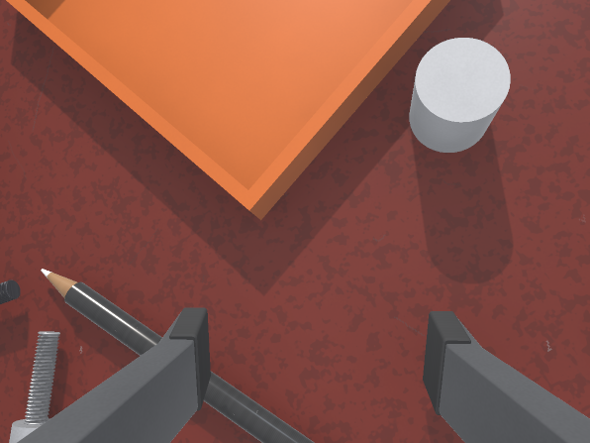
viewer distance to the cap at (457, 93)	15.3 cm.
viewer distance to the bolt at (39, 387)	17.8 cm.
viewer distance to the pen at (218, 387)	16.9 cm.
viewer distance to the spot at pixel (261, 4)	20.0 cm.
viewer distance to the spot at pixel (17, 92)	21.6 cm.
